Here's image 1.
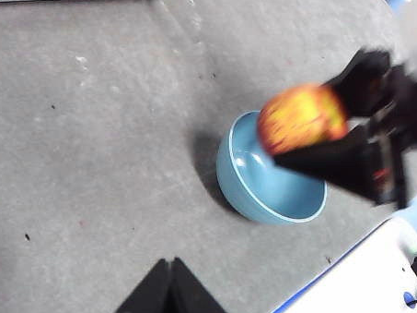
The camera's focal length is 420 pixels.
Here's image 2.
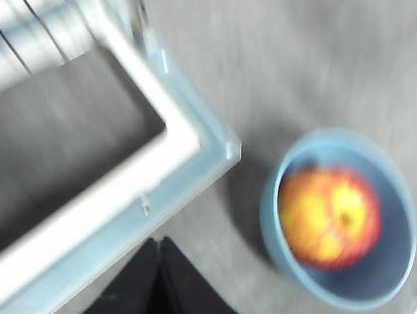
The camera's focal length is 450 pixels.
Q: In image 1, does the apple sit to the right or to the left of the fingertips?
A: Right
